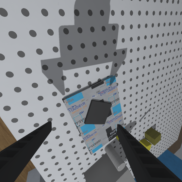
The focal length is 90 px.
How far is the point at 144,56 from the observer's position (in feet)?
0.945

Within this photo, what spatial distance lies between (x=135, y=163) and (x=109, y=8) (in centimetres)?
28.1

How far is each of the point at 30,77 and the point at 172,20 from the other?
1.541 ft

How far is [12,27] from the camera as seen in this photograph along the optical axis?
0.141m

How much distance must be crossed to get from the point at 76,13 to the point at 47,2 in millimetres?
52

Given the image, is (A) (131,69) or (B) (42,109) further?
(A) (131,69)

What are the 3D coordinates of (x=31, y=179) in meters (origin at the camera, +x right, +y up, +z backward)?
(-0.738, -1.099, -1.065)

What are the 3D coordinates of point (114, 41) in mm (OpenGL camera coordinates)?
(62, 130, -226)

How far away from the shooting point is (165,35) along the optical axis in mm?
304

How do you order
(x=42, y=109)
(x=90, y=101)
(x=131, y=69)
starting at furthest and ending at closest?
(x=131, y=69)
(x=90, y=101)
(x=42, y=109)

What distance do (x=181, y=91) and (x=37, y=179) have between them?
1.700m

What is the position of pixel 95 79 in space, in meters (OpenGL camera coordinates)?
(0.013, 0.030, -0.234)

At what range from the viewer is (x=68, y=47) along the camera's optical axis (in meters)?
0.184

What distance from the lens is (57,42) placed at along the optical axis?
0.173 m

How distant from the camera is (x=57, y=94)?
0.201 metres

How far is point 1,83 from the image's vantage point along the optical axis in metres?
0.154

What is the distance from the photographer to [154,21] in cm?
26.6

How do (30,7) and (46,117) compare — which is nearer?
(30,7)

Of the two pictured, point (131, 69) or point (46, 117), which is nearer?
point (46, 117)

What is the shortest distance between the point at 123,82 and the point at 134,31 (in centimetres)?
14.7

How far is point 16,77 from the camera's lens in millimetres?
161

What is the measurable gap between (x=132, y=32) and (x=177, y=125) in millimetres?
755

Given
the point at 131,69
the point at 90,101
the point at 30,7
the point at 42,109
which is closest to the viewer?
the point at 30,7
